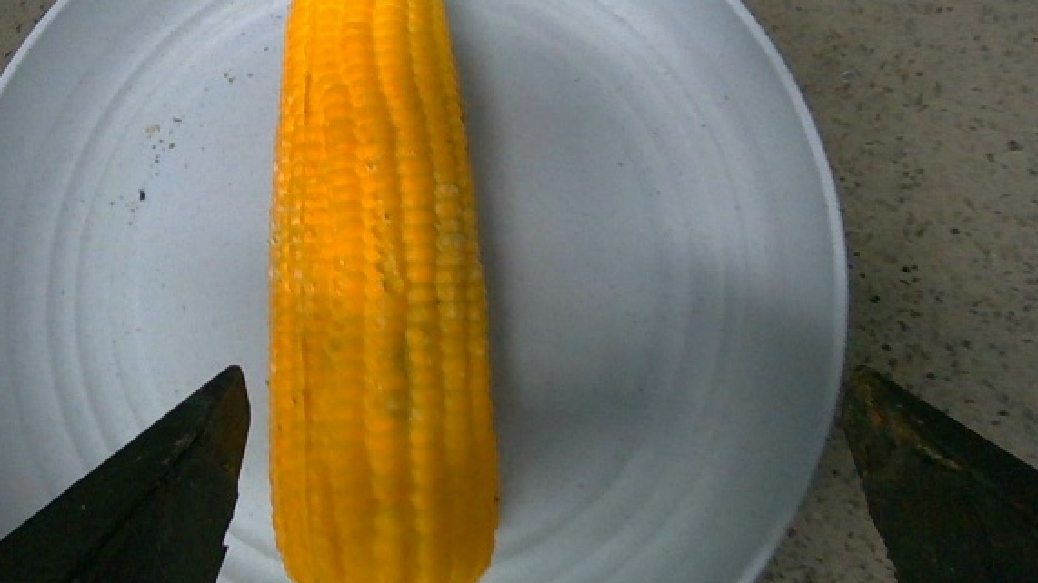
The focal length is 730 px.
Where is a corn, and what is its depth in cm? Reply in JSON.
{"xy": [382, 409], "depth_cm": 14.2}
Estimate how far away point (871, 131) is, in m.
0.198
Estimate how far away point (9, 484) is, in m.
0.175
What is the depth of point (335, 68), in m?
0.160
